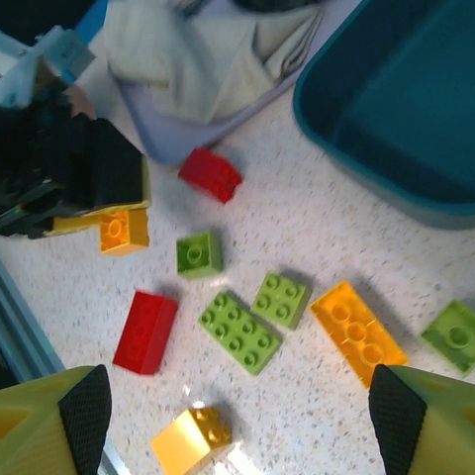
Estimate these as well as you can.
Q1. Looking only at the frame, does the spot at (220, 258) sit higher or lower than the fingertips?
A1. The spot at (220, 258) is higher in the frame.

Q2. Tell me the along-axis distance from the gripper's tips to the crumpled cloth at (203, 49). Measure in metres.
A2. The crumpled cloth at (203, 49): 0.362 m.

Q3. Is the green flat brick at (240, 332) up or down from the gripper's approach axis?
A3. Shift down.

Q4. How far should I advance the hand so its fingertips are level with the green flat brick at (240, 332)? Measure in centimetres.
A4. 16.1 cm from the fingertips.

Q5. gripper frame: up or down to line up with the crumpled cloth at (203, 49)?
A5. The gripper should go up.

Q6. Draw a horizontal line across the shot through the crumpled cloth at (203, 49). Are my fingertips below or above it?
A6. The fingertips appear below the crumpled cloth at (203, 49) in the shot.

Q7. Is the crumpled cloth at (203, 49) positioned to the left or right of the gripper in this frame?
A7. left

